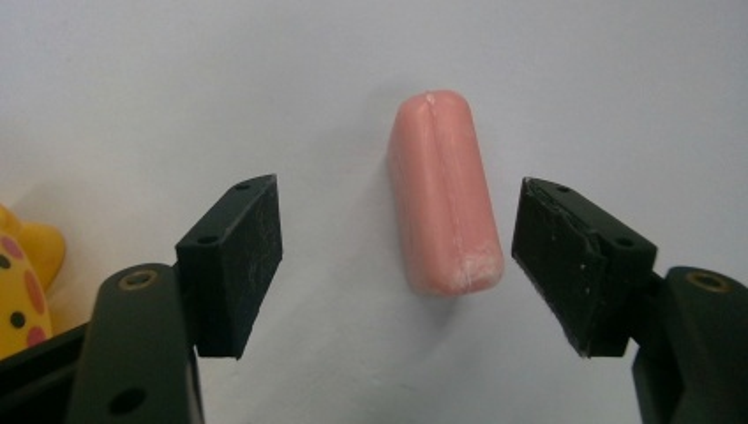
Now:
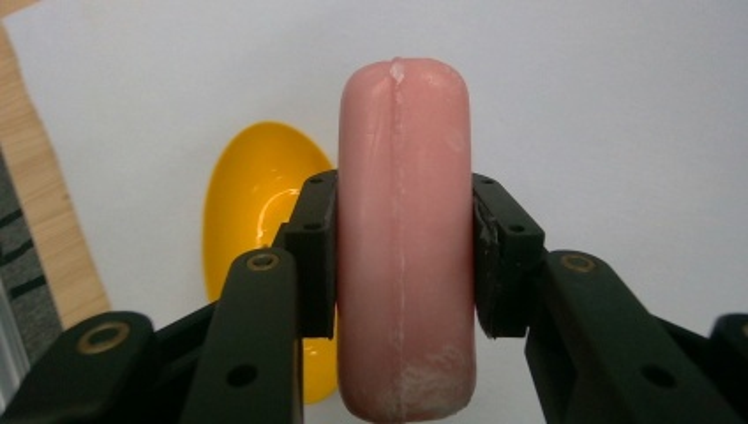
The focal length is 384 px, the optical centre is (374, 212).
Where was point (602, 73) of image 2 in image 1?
[388, 29]
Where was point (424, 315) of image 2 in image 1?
moved
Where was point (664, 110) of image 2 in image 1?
[462, 63]
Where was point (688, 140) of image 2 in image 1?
[493, 94]
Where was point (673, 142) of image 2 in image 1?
[475, 98]
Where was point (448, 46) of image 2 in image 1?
[200, 22]
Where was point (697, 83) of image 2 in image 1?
[496, 27]
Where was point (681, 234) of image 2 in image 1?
[494, 205]
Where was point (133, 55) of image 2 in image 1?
out of view
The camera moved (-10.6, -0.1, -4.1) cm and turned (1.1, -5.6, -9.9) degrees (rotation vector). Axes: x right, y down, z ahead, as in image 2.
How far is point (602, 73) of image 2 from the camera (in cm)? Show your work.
In image 1: (388, 29)
Lens distortion: small
Without the rotation = (388, 29) rotated by (-1.1, 5.6, 9.9) degrees = (456, 44)
Parallax in x = 456 - 602 = -146 px
Pixels from centre = 456 - 374 = 82 px
Depth = (focal length * move right - pixels from centre * move ahead) / parallax = (384 * (-10.6) - 82 * (-4.1)) / (-146) = (-4070.4 - (-336.2)) / (-146) = -3734.2 / (-146) = 25.6 cm
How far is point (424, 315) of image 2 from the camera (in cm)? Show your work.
In image 1: it moved, so can't triangulate
Depth ~ 7.3 cm
